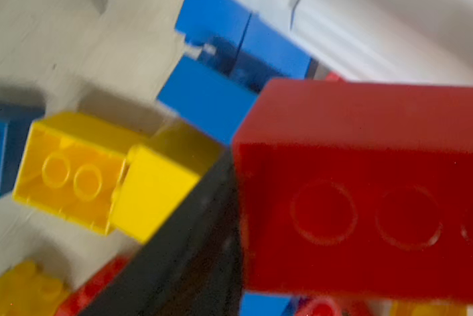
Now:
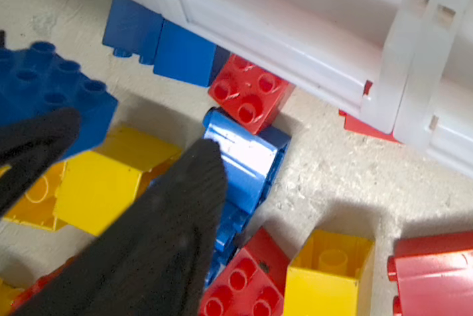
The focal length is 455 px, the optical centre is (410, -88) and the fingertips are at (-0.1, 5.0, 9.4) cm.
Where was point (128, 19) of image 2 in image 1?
[207, 5]
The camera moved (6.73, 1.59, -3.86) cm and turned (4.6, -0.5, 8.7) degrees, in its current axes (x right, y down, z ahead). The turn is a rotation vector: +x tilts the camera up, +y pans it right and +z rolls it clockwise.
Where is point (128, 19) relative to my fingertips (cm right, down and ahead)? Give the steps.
Match in image 1: (207, 5)
Lens distortion: small
Without the rotation = (207, 5) rotated by (-4.6, 0.5, -8.7) degrees = (227, 73)
Parallax in x = 227 - 128 = 99 px
Pixels from centre = 227 - 410 = -183 px
Depth = (focal length * move right - pixels from centre * move ahead) / parallax = (455 * 6.73 - (-183) * (-3.86)) / 99 = (3062.15 - 706.38) / 99 = 2355.77 / 99 = 23.8 cm
Right of the camera ~ -14.8 cm
Down from the camera ~ 5.2 cm
Offset = (right, down, depth) - fingertips = (-14.8, 5.2, 23.8) - (-0.1, 5.0, 9.4) = (-14.7, 0.2, 14.4) cm
Would the fingertips close on that exact spot? no
